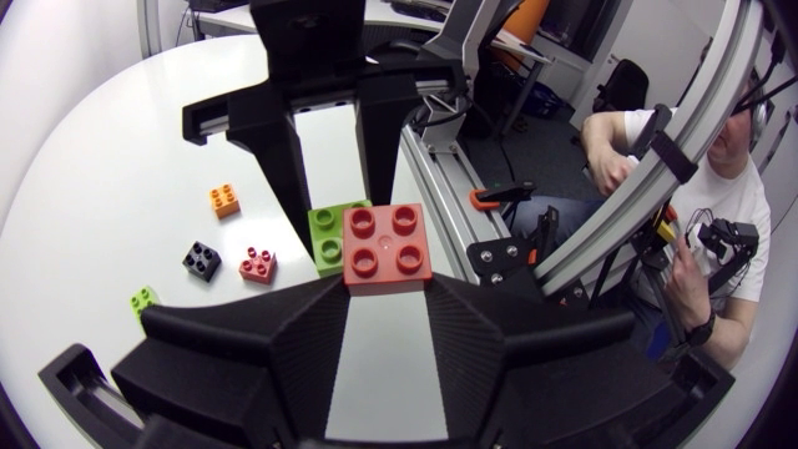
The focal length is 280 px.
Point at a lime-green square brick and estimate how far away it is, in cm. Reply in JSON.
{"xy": [326, 217], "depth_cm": 13.5}
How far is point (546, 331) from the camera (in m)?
0.039
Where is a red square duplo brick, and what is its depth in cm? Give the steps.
Position in the image: (387, 253)
Endpoints: (343, 247), (425, 241)
Apparent span = sqrt((425 - 343)**2 + (247 - 241)**2) = 82 px
True span ~ 3.2 cm
Depth = focal length * true span / apparent span = 280 * 3.2 / 82 = 10.9 cm
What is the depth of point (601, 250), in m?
0.163
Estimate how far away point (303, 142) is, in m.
0.417
